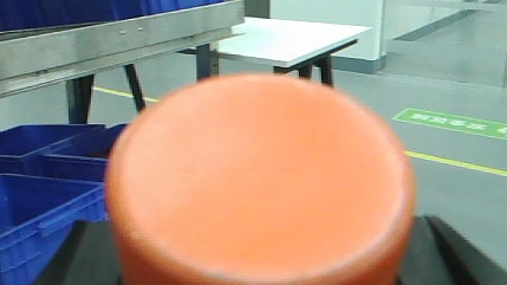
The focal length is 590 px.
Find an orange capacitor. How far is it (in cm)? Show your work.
Pixel: (260, 225)
Edge pixels: (115, 237), (408, 237)
Apparent span = 408 - 115 = 293 px
True span ≈ 3.8 cm
Distance = focal length × true span / apparent span = 590 × 3.8 / 293 = 7.7 cm
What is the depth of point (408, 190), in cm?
8.1
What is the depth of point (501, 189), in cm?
283.3
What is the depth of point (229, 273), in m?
0.071
